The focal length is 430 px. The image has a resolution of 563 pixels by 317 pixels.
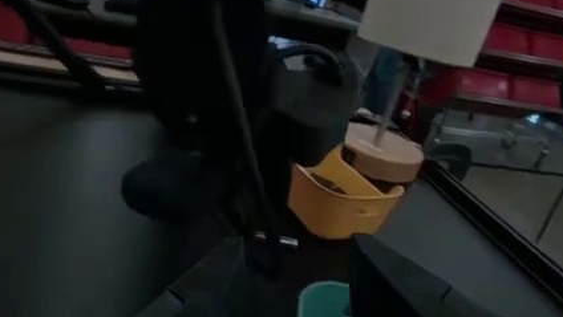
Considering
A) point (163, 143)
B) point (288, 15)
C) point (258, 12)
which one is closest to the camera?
point (258, 12)

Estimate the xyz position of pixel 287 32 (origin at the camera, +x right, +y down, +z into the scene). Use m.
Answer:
(0.011, -0.292, 1.026)

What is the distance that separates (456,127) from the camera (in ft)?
11.688

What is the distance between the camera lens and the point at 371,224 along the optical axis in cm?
45.0

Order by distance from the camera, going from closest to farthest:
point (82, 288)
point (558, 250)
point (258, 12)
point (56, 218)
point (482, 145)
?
point (258, 12)
point (82, 288)
point (56, 218)
point (558, 250)
point (482, 145)

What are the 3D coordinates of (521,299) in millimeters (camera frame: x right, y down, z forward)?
(237, 140, 442)

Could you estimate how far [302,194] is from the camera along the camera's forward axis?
0.443 metres

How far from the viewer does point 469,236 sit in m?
0.535

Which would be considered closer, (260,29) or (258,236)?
(260,29)

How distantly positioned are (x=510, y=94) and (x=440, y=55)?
3403mm

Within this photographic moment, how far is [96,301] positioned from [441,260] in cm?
34.7

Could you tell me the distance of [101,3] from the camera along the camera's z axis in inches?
38.67

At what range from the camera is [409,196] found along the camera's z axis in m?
0.592

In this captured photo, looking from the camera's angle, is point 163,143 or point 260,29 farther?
point 163,143

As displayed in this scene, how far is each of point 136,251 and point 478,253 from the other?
375 millimetres

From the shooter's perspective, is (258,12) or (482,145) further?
(482,145)

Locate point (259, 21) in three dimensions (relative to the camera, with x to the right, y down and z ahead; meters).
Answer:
(-0.011, -0.063, 0.203)

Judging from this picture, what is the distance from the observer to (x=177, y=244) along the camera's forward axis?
373 mm

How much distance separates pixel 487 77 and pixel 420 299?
3.769 m

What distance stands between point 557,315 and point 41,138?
1.865ft

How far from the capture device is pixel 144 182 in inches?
10.14

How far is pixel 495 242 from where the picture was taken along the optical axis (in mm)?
538

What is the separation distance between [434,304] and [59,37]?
0.639m
